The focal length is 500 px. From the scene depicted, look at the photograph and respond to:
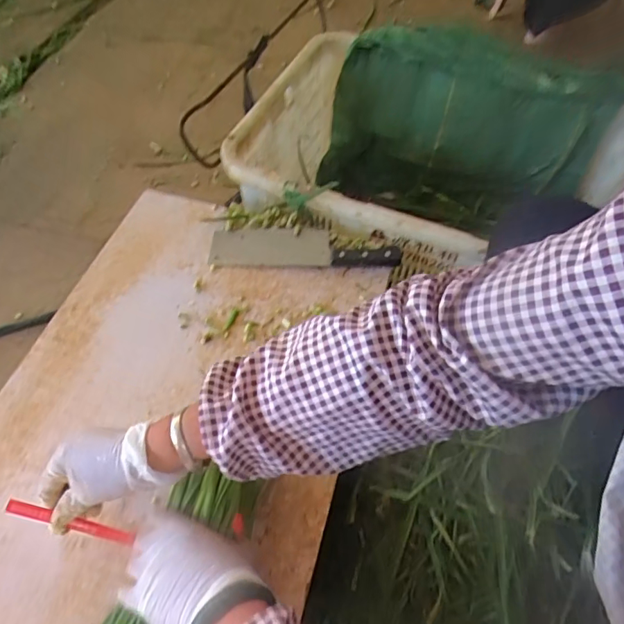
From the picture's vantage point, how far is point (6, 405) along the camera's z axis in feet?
1.894

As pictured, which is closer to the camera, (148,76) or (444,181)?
(444,181)

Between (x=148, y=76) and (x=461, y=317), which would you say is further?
(x=148, y=76)

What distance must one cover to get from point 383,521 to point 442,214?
72.0cm

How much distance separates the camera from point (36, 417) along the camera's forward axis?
0.564 metres

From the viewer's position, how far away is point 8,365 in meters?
0.920

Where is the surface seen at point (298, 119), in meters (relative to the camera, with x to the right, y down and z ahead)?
(-0.026, -0.371, 0.958)

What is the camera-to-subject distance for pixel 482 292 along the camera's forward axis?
12.90 inches

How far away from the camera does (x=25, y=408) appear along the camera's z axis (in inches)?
22.46

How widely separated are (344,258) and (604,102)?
630mm

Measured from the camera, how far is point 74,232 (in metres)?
1.095

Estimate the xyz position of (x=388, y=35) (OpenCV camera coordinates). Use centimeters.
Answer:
(12.7, -45.8, 82.4)

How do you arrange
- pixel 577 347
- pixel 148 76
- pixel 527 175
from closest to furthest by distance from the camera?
pixel 577 347
pixel 527 175
pixel 148 76

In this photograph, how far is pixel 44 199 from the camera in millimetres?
1094

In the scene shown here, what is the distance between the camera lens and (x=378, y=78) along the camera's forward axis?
3.054 ft

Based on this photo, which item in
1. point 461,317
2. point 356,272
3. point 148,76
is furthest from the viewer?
point 148,76

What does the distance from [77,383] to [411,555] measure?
430 mm

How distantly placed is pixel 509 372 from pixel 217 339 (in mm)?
395

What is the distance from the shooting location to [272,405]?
0.391m

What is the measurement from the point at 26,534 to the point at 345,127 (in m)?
0.935

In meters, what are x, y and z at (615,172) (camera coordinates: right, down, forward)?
(0.601, -0.277, 0.986)

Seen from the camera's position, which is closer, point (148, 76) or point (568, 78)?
point (568, 78)

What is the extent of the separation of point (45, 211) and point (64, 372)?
63.1 cm
